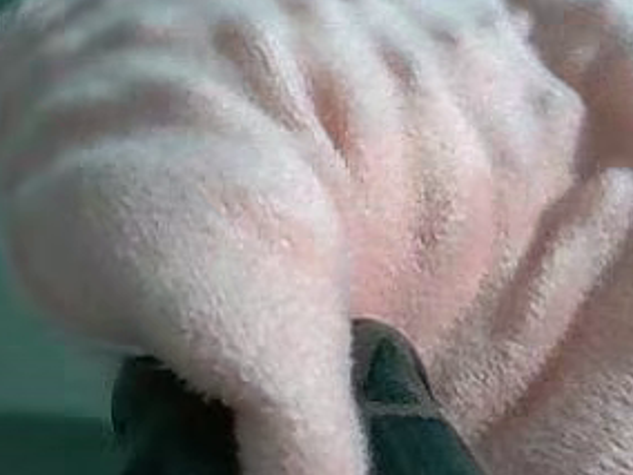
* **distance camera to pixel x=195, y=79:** 10.9 centimeters
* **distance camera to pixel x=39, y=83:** 13.1 centimeters
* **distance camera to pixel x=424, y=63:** 12.9 centimeters
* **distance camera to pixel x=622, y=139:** 13.2 centimeters
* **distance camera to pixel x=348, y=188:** 10.6 centimeters
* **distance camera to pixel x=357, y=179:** 10.8 centimeters
